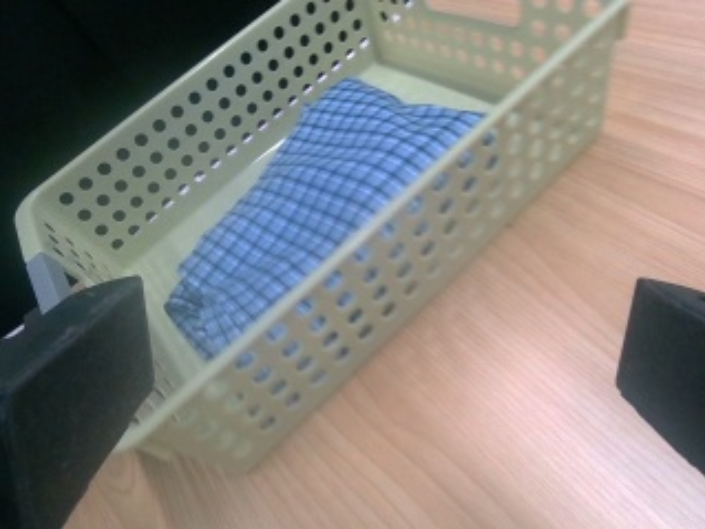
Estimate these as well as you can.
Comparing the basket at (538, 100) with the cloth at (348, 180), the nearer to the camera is the basket.
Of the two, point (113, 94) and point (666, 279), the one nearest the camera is point (666, 279).
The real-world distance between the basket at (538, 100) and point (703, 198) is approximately 9.7 cm.
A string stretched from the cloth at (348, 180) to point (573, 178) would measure 12.3 cm.
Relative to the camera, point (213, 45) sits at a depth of 98.8 cm.
